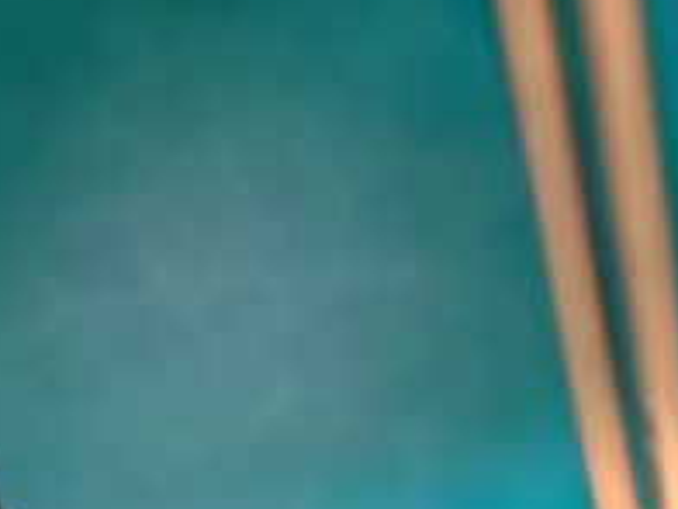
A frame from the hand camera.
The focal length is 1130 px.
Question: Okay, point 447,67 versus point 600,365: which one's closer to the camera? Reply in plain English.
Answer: Between point 447,67 and point 600,365, the one that comes first in depth is point 447,67.

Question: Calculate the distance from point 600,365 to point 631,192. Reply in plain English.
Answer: The direct distance between point 600,365 and point 631,192 works out to 2.9 cm.

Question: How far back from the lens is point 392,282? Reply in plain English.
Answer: The depth of point 392,282 is 16.0 cm.

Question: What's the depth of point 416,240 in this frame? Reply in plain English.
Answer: Looking through the camera, point 416,240 is about 15.7 cm away.

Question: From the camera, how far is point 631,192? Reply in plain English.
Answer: Point 631,192 is at a depth of 15.3 cm.

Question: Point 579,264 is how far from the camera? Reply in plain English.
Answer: The range from the camera to point 579,264 is 15.8 cm.

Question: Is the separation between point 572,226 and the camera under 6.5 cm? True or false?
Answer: false

